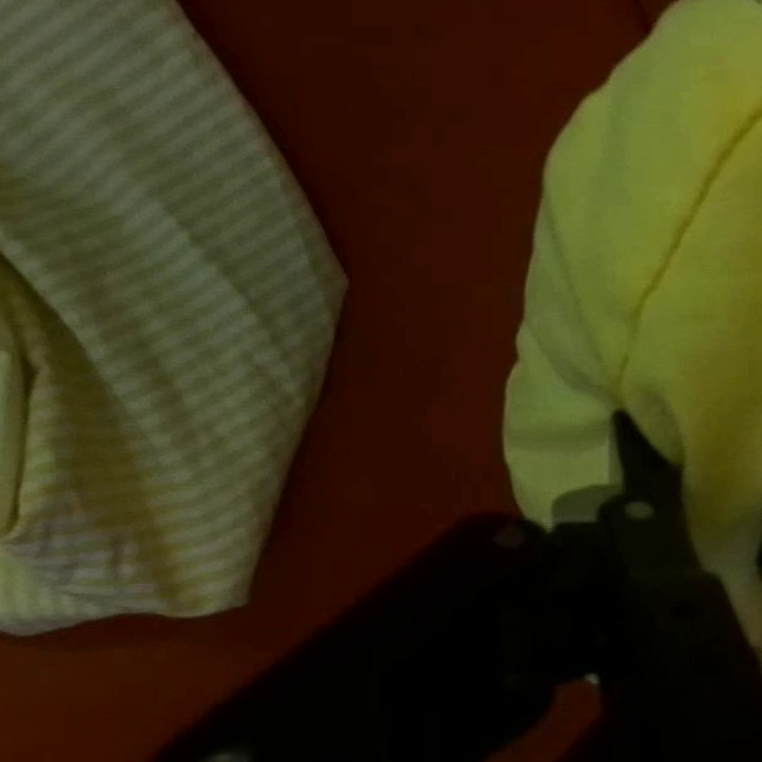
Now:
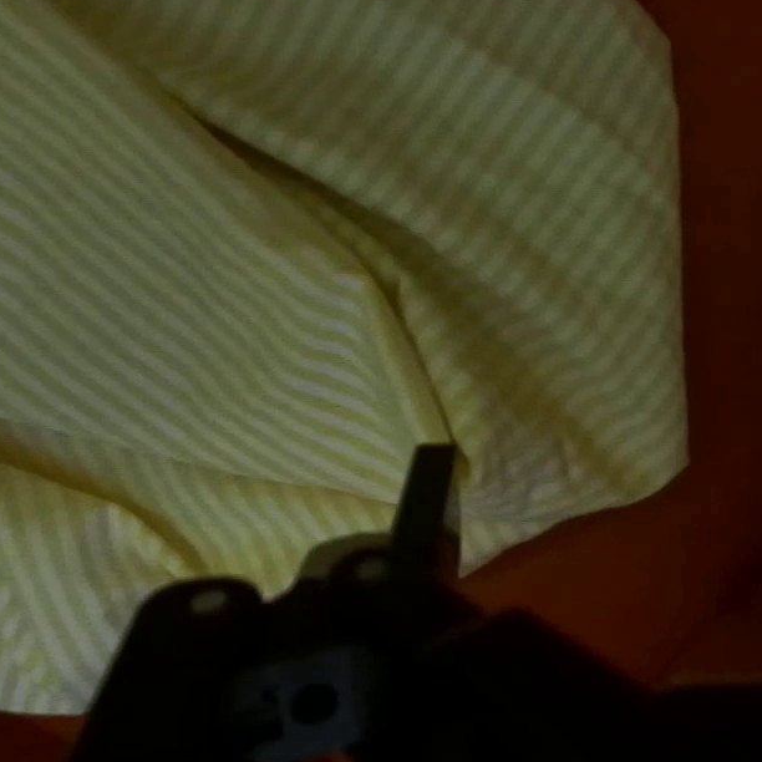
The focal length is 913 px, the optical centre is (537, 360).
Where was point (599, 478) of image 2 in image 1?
[149, 583]
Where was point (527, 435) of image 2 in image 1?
[85, 521]
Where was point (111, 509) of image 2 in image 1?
out of view
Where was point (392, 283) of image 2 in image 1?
[35, 368]
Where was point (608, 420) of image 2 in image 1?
[183, 541]
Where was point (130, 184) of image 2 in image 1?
out of view
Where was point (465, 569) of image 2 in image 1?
[20, 629]
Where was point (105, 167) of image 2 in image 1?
out of view
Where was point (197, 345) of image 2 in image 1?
out of view
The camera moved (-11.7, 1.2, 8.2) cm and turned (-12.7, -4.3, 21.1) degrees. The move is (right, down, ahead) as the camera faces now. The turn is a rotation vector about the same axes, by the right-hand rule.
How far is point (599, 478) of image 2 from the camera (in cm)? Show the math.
Match in image 1: (149, 583)
Lens distortion: small
With the camera's turn undone = (149, 583) rotated by (12.7, 4.3, -21.1) degrees = (303, 481)
Parallax in x = 303 - 599 = -296 px
Pixels from centre = 303 - 537 = -234 px
Depth = (focal length * move right - pixels from centre * move ahead) / parallax = (913 * (-11.7) - (-234) * 8.2) / (-296) = (-10682.1 - (-1918.8)) / (-296) = -8763.3 / (-296) = 29.6 cm
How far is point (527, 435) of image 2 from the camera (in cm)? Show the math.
Match in image 1: (85, 521)
Lens distortion: small
With the camera's turn undone = (85, 521) rotated by (12.7, 4.3, -21.1) degrees = (225, 450)
Parallax in x = 225 - 527 = -302 px
Pixels from centre = 225 - 537 = -312 px
Depth = (focal length * move right - pixels from centre * move ahead) / parallax = (913 * (-11.7) - (-312) * 8.2) / (-302) = (-10682.1 - (-2558.4)) / (-302) = -8123.7 / (-302) = 26.9 cm
